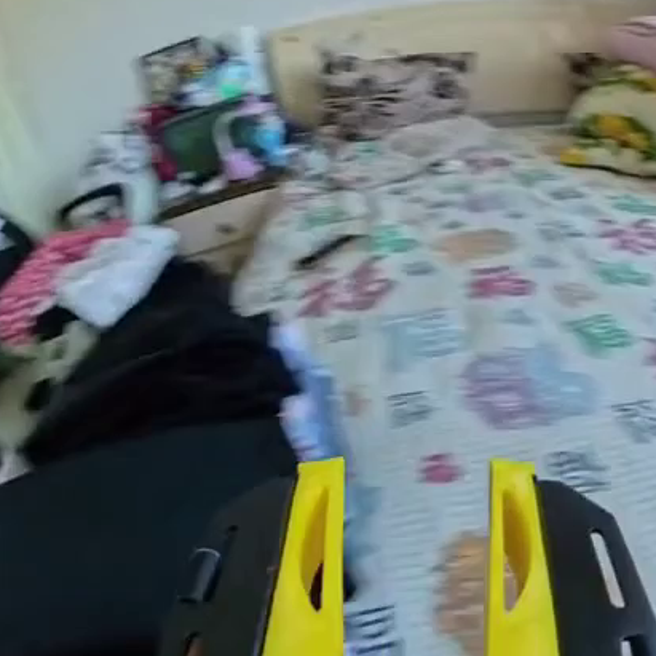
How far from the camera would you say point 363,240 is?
118.8cm

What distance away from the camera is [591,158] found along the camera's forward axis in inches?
53.76

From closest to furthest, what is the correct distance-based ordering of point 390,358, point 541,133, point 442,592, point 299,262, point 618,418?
point 442,592 → point 618,418 → point 390,358 → point 299,262 → point 541,133

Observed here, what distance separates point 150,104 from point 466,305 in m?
2.120

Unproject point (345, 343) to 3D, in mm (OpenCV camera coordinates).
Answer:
(31, 27, 808)

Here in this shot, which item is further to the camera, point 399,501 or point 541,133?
point 541,133

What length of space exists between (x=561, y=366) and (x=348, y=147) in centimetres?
155.6

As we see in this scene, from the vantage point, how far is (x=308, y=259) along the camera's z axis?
1168 mm

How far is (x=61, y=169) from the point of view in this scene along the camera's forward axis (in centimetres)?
249.9

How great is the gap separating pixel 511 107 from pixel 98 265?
194.7cm

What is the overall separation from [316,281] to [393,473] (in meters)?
0.594

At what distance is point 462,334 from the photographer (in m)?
0.742

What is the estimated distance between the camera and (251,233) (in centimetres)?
200.6

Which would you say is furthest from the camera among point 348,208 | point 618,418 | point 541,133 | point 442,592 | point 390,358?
point 541,133

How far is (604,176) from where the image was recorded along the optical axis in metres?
1.297

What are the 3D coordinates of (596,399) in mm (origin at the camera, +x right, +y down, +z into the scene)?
(370, 84, 541)

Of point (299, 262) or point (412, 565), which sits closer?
point (412, 565)

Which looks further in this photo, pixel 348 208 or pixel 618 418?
pixel 348 208

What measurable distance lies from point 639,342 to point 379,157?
138.5 cm

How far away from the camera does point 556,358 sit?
63.1 cm

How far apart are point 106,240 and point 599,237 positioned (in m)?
1.562

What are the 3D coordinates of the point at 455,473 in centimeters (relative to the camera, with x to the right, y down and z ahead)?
(15.6, 17.5, 51.3)

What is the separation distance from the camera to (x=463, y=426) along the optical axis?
22.45 inches
